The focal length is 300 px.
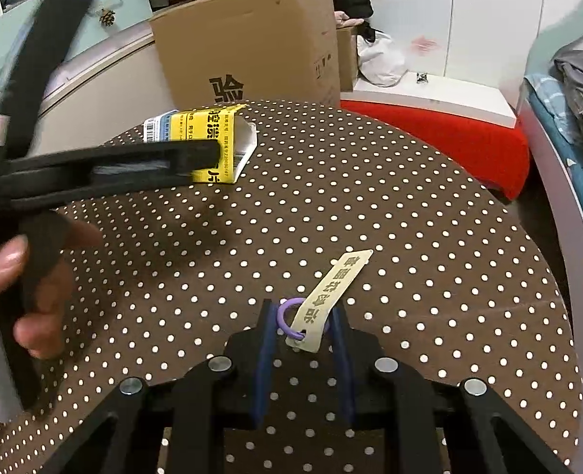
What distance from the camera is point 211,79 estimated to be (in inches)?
27.73

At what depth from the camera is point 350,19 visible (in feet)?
2.72

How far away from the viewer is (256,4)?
1.636 ft

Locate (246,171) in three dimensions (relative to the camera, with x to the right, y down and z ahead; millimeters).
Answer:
(-35, -51, 225)

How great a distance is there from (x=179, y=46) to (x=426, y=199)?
0.78 meters

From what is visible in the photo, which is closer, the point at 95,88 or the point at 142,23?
the point at 95,88

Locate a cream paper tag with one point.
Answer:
(326, 299)

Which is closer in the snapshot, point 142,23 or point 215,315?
point 215,315

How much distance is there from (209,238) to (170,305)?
5.1 cm

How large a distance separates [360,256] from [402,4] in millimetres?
1264

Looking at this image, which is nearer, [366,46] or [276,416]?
[276,416]

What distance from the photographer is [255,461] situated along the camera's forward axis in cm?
9.9

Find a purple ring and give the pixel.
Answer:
(290, 319)

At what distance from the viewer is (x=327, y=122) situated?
256 millimetres

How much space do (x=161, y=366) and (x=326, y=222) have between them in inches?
4.99

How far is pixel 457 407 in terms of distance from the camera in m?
0.06

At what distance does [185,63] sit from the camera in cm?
68.0

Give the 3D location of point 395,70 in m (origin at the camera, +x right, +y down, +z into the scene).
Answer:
(0.390, -0.641, 0.952)

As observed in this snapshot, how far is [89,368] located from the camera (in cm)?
13.4
